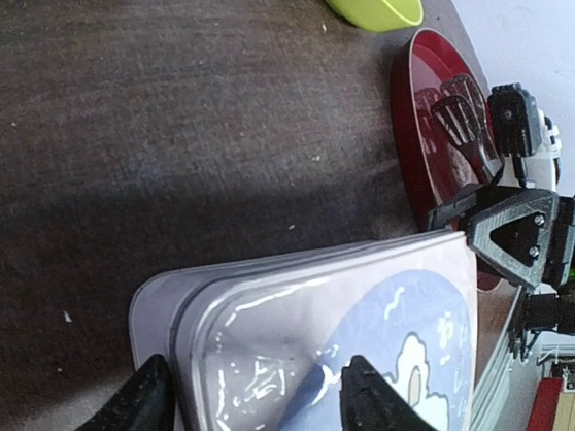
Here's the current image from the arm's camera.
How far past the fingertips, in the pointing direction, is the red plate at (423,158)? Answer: 17 centimeters.
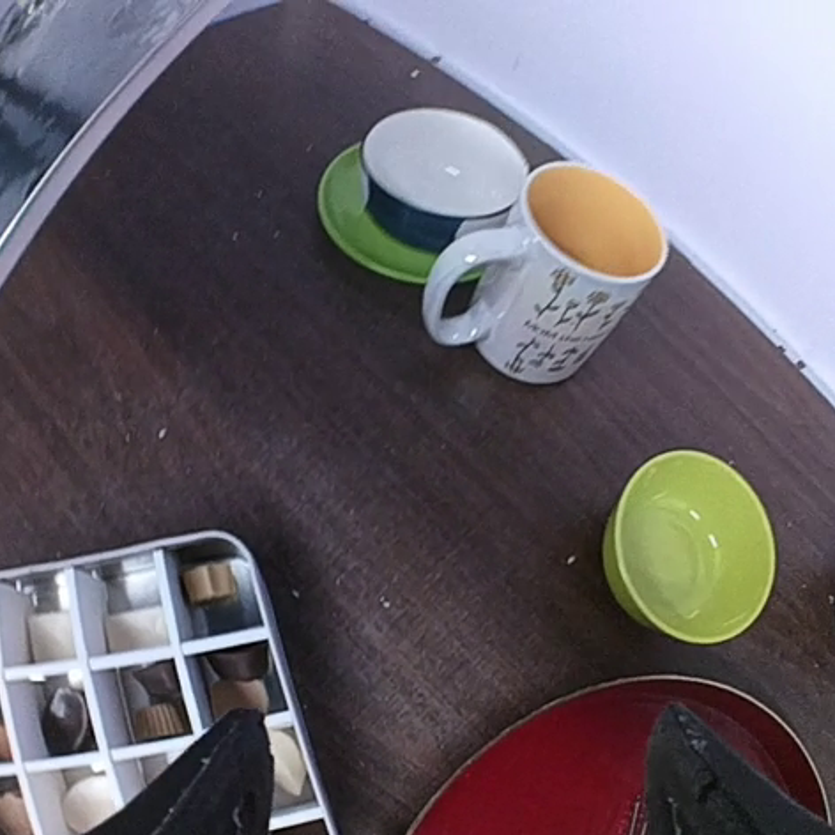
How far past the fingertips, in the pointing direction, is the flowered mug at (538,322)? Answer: 26 centimeters.
